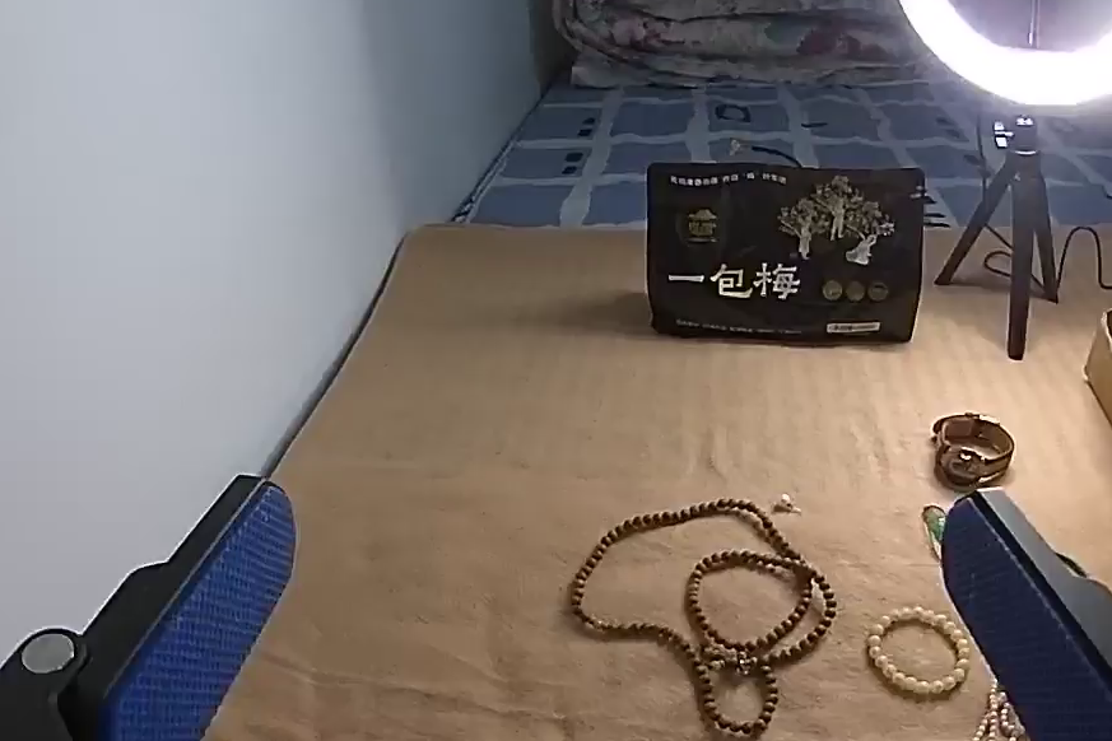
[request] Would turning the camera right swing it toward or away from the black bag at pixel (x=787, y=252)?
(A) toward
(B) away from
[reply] (A)
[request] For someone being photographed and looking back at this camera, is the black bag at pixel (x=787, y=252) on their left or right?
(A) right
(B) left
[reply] (B)
